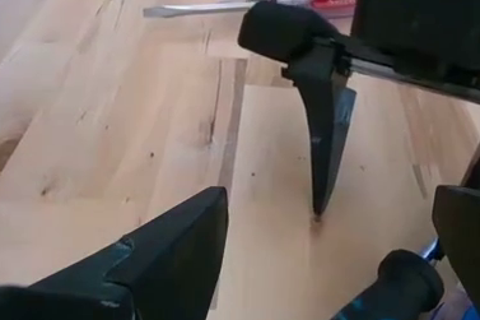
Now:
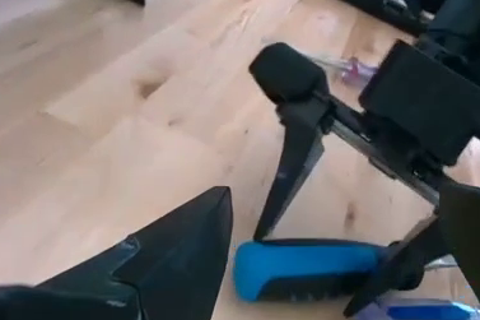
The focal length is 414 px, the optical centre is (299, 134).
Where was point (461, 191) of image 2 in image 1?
on the gripper
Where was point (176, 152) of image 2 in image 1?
[59, 234]
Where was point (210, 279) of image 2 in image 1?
on the gripper
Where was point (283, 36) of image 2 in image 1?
out of view
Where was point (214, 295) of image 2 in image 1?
on the gripper
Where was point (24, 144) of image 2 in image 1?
out of view
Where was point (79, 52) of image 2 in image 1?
out of view
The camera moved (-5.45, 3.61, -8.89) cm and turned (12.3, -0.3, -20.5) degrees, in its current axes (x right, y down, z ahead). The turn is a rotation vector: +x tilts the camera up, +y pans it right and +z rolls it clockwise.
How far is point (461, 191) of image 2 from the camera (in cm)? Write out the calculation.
In image 1: it moves with the camera, so can't triangulate
Depth ≈ 9.4 cm
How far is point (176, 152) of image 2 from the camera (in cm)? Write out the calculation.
In image 1: (59, 234)
Lens distortion: small
With the camera's turn undone = (59, 234) rotated by (-12.3, 0.3, 20.5) degrees = (12, 234)
Parallax in x = 12 − 176 = -164 px
Pixels from centre = 12 − 299 = -287 px
Depth = (focal length × move right − pixels from centre × move ahead) / parallax = (414 × (-5.45) − (-287) × (-8.89)) / (-164) = (-2256.3 − 2551.43) / (-164) = -4807.73 / (-164) = 29.3 cm
